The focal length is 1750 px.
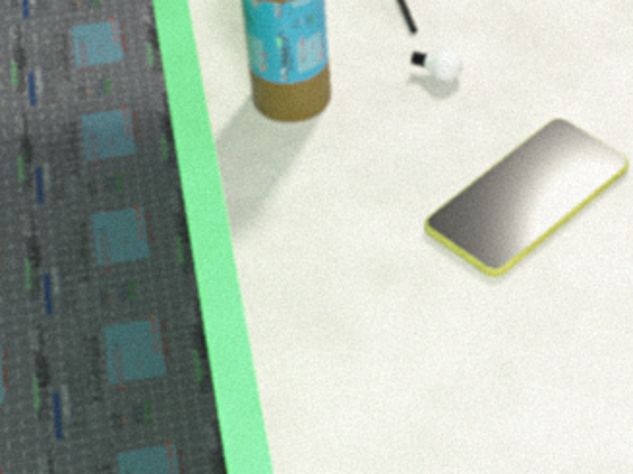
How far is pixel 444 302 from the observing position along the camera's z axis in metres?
1.17

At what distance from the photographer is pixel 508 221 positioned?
119.9 centimetres

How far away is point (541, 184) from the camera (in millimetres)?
1221

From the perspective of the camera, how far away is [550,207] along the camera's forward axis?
1.21 m

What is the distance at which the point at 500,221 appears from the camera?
47.22 inches

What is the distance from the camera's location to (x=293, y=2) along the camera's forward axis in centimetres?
120.6

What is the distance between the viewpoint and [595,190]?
3.984 ft
